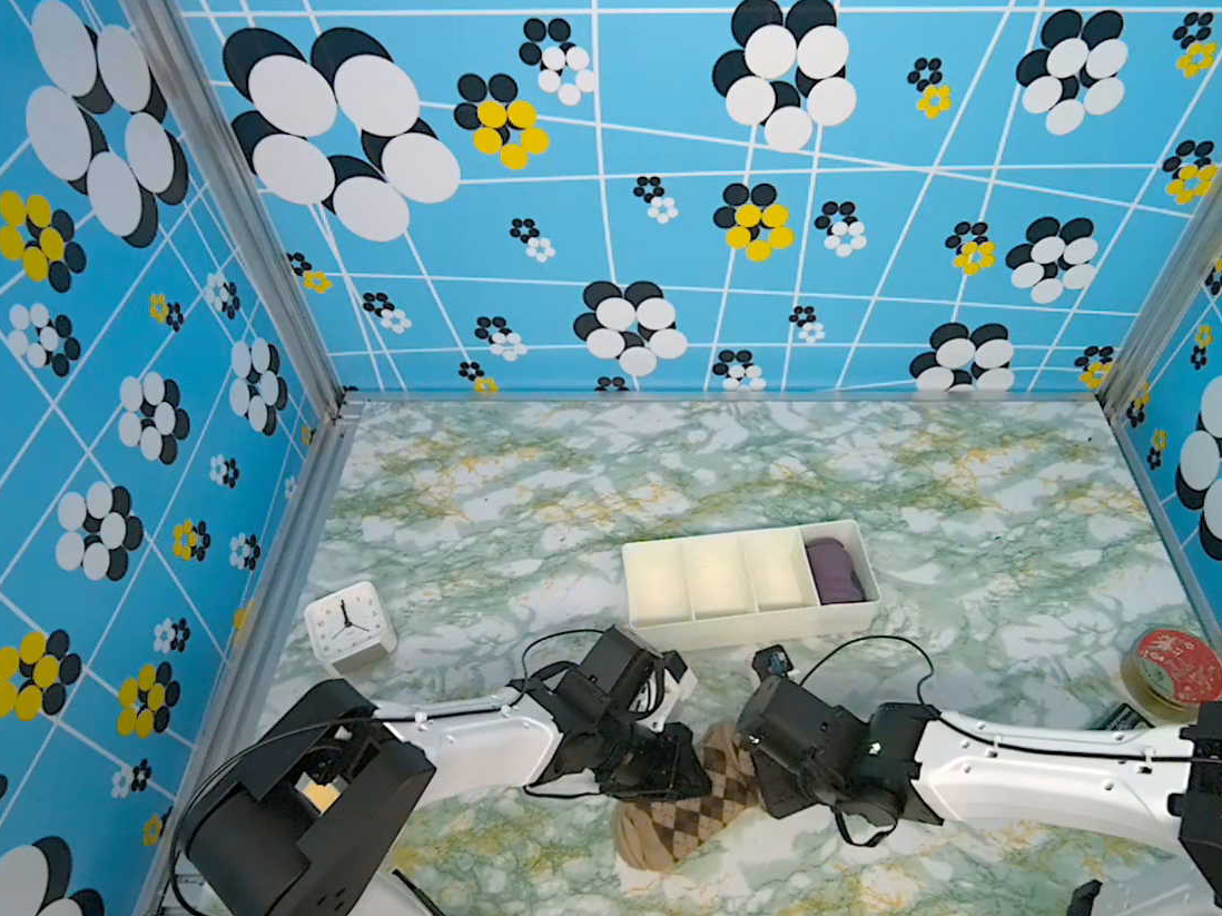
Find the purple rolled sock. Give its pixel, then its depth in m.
(834, 571), 0.970 m
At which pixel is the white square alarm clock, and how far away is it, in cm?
(351, 629), 95.1 cm
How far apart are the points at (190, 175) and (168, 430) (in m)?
0.29
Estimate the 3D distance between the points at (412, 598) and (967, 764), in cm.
69.4
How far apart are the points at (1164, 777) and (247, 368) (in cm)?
106.3
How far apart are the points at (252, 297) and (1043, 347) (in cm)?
110.0
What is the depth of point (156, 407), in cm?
86.7
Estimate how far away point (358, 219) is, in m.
1.04
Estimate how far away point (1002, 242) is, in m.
1.07
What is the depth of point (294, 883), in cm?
43.8
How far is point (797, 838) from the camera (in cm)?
83.7
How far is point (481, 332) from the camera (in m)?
1.18
